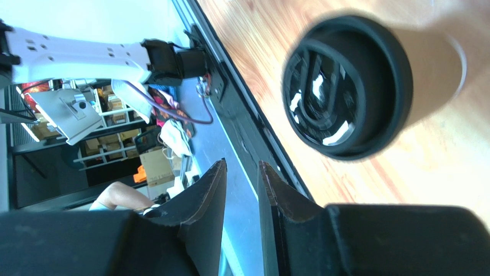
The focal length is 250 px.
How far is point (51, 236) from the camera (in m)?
0.032
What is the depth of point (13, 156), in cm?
380.9
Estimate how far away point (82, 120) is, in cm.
97.2
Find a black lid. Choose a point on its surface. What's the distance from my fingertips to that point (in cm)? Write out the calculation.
Where the fingertips would meet: pixel (240, 165), depth ~ 14.9 cm
Black lid: pixel (347, 92), depth ~ 12.6 cm
Ahead = object depth - fingertip depth = 12.6 - 14.9 = -2.3 cm
Right of the fingertips ~ 5.5 cm
Down from the fingertips ~ -4.0 cm
Straight-line distance = sqrt(ahead**2 + right**2 + down**2) = sqrt((-2.3)**2 + 5.5**2 + (-4.0)**2) = 7.2 cm
